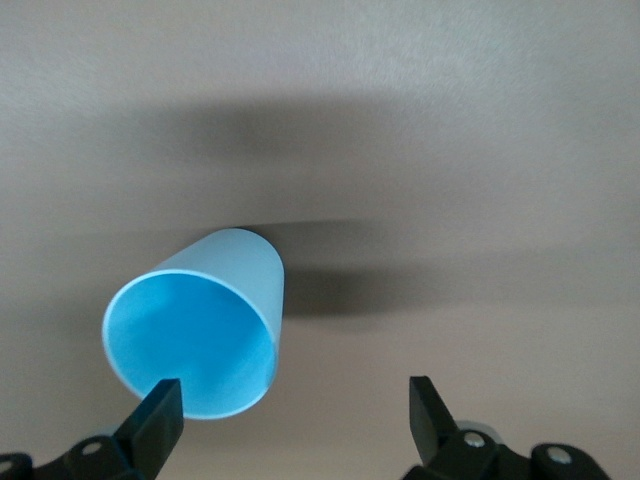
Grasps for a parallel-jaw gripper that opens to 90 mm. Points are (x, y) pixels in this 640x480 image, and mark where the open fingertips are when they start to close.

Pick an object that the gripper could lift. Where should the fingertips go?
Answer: [[125, 265], [289, 358]]

